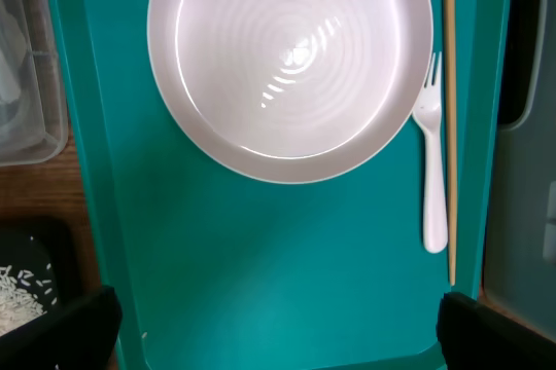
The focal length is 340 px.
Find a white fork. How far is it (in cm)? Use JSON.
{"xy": [426, 113], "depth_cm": 25.1}
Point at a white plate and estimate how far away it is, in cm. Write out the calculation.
Pixel: (289, 75)
Edges: (160, 91), (419, 91)
Size in the image = 419 - 160 = 259 px
Physical size ≈ 17.7 cm
Depth = focal length × physical size / size in the image = 340 × 17.7 / 259 = 23.2 cm
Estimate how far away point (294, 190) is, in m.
0.261
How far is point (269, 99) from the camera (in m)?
0.238
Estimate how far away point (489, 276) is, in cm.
29.8
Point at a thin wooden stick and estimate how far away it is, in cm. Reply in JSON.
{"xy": [449, 25], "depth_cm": 23.9}
